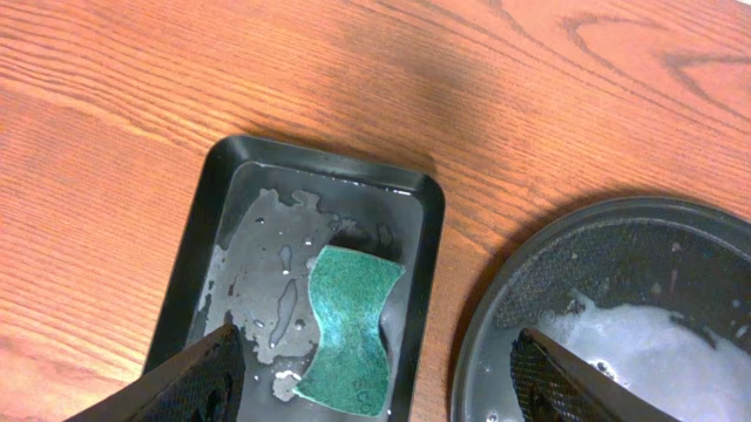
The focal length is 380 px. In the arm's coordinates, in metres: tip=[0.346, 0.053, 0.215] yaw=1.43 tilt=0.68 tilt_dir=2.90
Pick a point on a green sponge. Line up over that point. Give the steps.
Green sponge: pixel (343, 382)
Going straight down, the gripper lands at: (356, 313)
Error right in the picture ≈ -0.008 m
Error up in the picture ≈ -0.048 m
Picture right, in the arm's axes = (cos(yaw), sin(yaw)) = (cos(1.43), sin(1.43)) = (0.140, 0.990)
Picture up, in the arm's axes = (-sin(yaw), cos(yaw)) = (-0.990, 0.140)
Move = error right · picture right + error up · picture up = -0.008 · (0.140, 0.990) + (-0.048) · (-0.990, 0.140) = (0.046, -0.015) m
Target = tip + move = (0.346, 0.053) + (0.046, -0.015) = (0.392, 0.038) m
Length of the move = √(0.046² + (-0.015)²) = 0.048 m
Lined up already (within 0.02 m)? 0.048 ≥ 0.02, so no
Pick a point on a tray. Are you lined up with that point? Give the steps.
Tray: pixel (290, 199)
Going straight down, the gripper lands at: (356, 313)
Error right in the picture ≈ -0.058 m
Error up in the picture ≈ 0.093 m
Picture right, in the arm's axes = (cos(yaw), sin(yaw)) = (cos(1.43), sin(1.43)) = (0.140, 0.990)
Picture up, in the arm's axes = (-sin(yaw), cos(yaw)) = (-0.990, 0.140)
Move = error right · picture right + error up · picture up = -0.058 · (0.140, 0.990) + 0.093 · (-0.990, 0.140) = (-0.100, -0.044) m
Target = tip + move = (0.346, 0.053) + (-0.100, -0.044) = (0.246, 0.009) m
Length of the move = √((-0.100)² + (-0.044)²) = 0.109 m
Lined up (within 0.02 m)? 0.109 ≥ 0.02, so no
